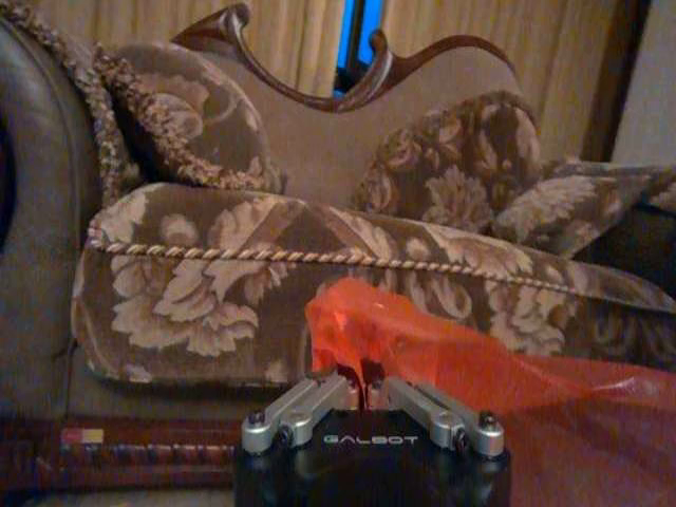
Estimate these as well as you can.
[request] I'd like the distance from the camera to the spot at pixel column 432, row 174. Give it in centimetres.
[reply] 125 centimetres
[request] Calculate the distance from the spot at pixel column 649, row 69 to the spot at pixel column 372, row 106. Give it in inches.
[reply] 68 inches
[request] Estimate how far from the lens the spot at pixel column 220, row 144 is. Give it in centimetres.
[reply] 59 centimetres
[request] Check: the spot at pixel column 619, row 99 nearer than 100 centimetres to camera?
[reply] nope
